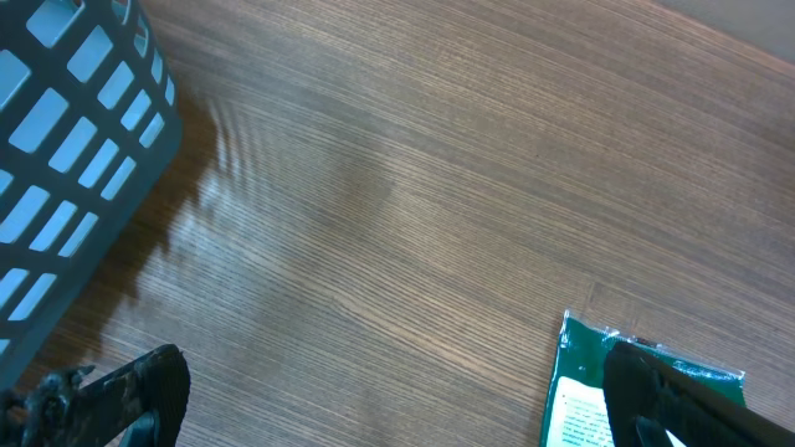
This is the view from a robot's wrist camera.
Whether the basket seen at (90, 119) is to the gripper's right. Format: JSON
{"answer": false}
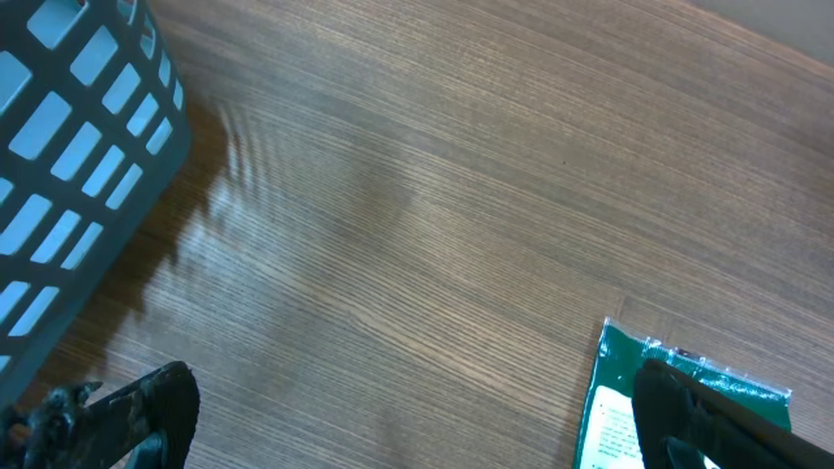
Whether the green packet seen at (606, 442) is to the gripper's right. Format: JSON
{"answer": true}
